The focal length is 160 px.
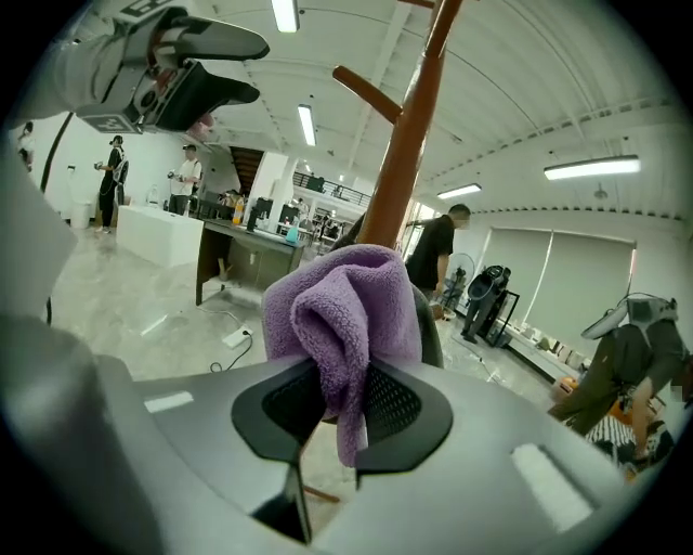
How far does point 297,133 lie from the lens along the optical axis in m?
2.833

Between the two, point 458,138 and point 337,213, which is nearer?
point 458,138

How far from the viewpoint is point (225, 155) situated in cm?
370.2

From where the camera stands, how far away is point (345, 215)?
14.537 ft

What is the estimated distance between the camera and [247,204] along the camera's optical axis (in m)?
4.112

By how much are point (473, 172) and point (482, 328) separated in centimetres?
279.0

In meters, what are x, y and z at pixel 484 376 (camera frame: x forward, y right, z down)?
(1.353, 1.562, 1.191)

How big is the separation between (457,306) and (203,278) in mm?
4763

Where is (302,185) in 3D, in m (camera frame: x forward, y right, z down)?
(4.146, -1.266, -2.417)

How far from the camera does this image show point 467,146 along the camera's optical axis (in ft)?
5.639

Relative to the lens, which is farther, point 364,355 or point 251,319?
point 251,319

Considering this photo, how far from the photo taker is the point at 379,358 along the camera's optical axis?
0.292 feet

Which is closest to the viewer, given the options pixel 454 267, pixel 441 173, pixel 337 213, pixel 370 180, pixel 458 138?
pixel 458 138

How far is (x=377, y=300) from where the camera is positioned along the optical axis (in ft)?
0.321

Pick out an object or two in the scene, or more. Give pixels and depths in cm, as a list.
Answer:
- cloth [343,314]: 8.2 cm
- pole [409,140]: 11.5 cm

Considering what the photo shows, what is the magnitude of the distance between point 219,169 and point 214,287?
4.882m

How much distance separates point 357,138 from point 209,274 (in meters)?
2.935

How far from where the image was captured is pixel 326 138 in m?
2.807
